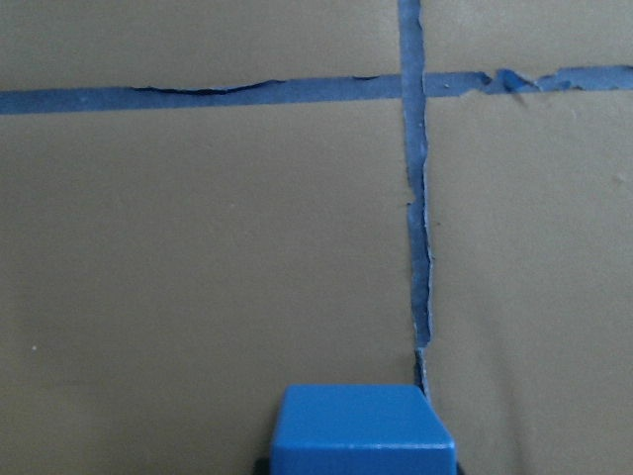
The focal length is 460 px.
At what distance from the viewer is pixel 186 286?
18.2cm

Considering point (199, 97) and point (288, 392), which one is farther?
point (199, 97)

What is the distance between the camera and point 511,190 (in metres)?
0.182

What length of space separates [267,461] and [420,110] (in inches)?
5.91

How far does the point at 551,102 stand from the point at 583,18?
38 millimetres

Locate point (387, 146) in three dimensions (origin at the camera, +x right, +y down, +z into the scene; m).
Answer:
(0.028, -0.036, 0.183)

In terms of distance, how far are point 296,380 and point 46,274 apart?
0.355 ft

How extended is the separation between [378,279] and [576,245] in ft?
0.259

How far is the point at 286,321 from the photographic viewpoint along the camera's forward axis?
0.592 ft

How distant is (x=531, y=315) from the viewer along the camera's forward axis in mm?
179

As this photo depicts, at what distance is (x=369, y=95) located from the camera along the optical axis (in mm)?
185

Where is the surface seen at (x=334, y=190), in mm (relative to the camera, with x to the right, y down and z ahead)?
(7, -18, 183)

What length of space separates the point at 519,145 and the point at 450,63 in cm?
4.3

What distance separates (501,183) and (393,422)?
4.03 inches

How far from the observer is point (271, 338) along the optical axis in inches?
7.10

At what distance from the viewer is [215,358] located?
0.591ft

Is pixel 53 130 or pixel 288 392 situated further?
pixel 53 130

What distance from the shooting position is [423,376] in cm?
17.8

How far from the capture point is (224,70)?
0.186 m

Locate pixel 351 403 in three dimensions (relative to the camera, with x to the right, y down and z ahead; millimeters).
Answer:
(11, 55, 151)
